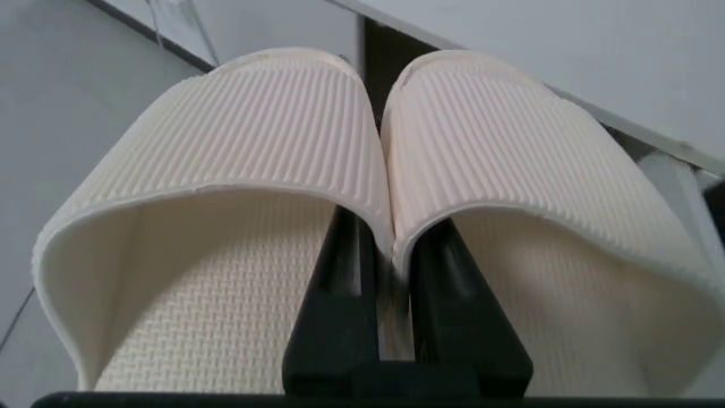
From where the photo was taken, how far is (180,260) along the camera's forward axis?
16.9 cm

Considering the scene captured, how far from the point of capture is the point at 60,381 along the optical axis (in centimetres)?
100.9

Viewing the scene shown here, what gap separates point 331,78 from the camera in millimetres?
150

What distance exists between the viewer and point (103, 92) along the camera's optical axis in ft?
4.773

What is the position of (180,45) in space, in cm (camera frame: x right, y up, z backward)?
(-54.1, 47.7, -112.4)

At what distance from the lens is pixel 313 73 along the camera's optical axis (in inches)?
6.00

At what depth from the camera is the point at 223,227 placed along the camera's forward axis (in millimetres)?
177

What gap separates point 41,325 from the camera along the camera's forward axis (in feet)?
3.546

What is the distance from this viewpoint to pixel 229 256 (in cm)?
17.6

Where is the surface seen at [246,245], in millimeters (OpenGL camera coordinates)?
(-54, -20, -178)

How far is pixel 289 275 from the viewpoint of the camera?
6.65 inches
